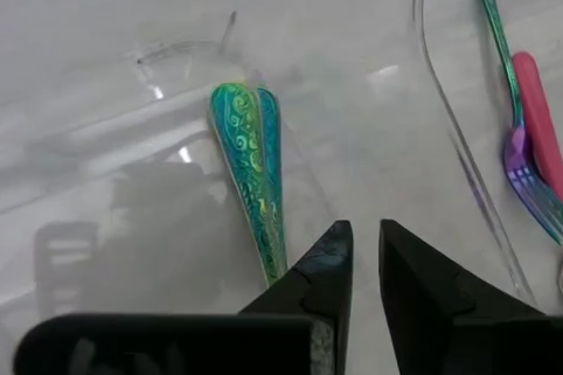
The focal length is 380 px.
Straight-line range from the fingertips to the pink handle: seven inches.
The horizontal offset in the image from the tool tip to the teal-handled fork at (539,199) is four inches right.
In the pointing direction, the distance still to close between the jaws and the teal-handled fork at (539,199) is four inches.
